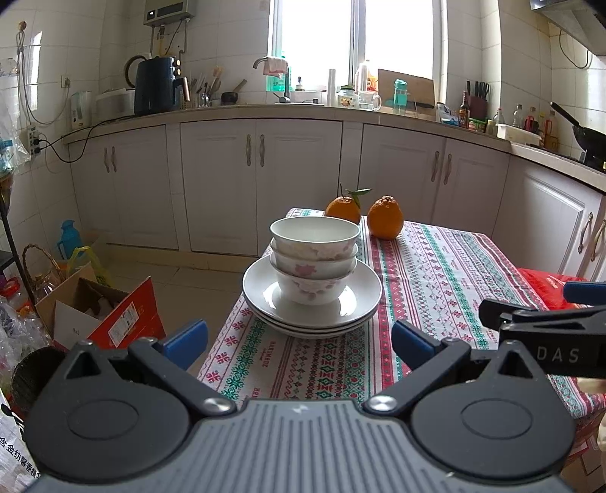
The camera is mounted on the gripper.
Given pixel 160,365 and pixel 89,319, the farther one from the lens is pixel 89,319.
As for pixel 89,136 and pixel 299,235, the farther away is pixel 89,136.
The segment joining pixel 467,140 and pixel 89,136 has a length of 194.3 cm.
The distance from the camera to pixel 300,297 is 34.0 cm.
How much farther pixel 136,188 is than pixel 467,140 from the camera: 29.0 cm.
